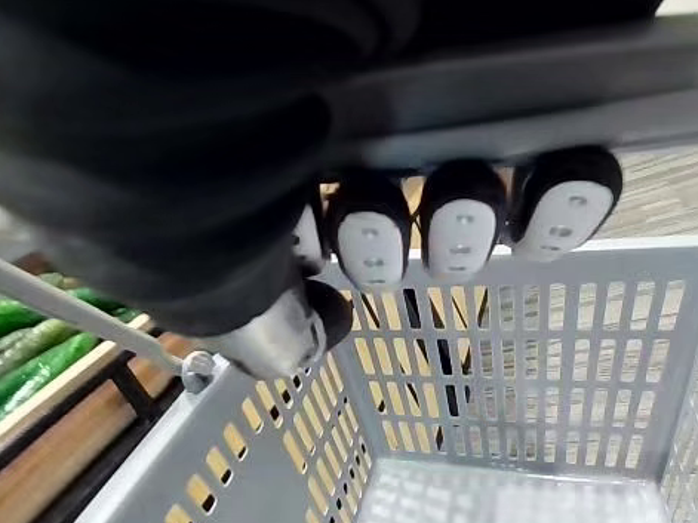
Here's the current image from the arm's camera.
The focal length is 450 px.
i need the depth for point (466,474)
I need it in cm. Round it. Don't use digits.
Thirty-three centimetres
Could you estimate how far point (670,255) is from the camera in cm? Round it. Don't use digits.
Twenty-three centimetres
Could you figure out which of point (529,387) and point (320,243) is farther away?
Point (529,387)
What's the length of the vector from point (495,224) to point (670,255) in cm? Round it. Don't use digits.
Twenty centimetres
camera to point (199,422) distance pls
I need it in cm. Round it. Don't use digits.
Twenty centimetres
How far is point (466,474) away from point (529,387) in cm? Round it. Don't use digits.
Nine centimetres
